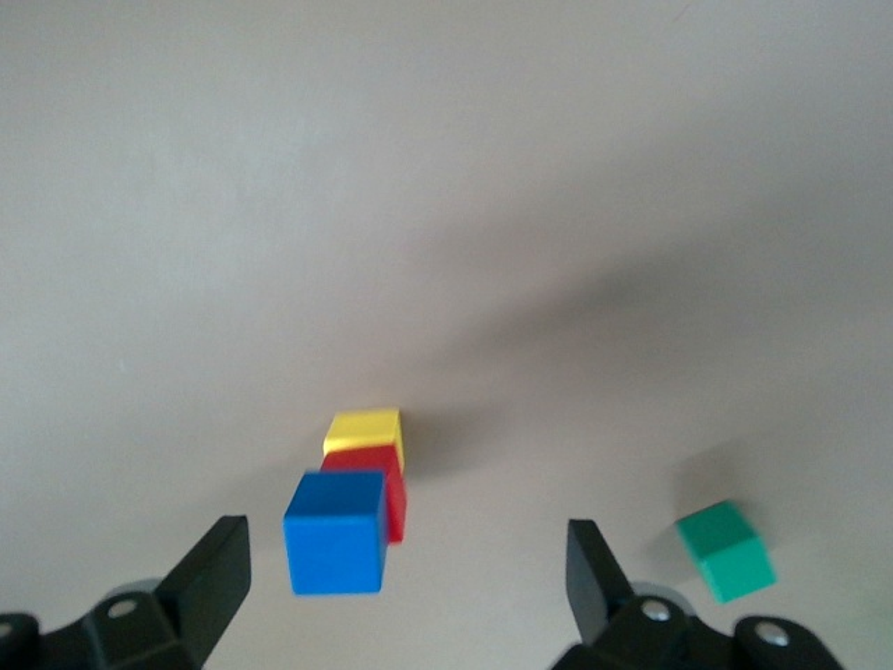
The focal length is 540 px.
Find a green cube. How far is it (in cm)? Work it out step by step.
Position in the image: (727, 550)
Edges: (697, 566), (758, 535)
Size in the image = √((758 - 697)² + (566 - 535)²) = 68 px
Physical size ≈ 5.2 cm
Distance from the camera = focal length × physical size / size in the image = 540 × 5.2 / 68 = 41.3 cm
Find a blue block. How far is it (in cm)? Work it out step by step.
Position in the image: (336, 515)
Edges: (333, 470), (337, 594)
Size in the image = √((337 - 333)² + (594 - 470)²) = 124 px
Physical size ≈ 6.7 cm
Distance from the camera = focal length × physical size / size in the image = 540 × 6.7 / 124 = 29.2 cm
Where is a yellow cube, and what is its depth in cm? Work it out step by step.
Position in the image: (370, 426)
Edges: (325, 438), (401, 438)
Size in the image = 401 - 325 = 76 px
Physical size ≈ 5.3 cm
Distance from the camera = focal length × physical size / size in the image = 540 × 5.3 / 76 = 37.7 cm
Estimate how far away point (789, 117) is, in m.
0.361
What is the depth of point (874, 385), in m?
0.421
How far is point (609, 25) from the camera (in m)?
0.343
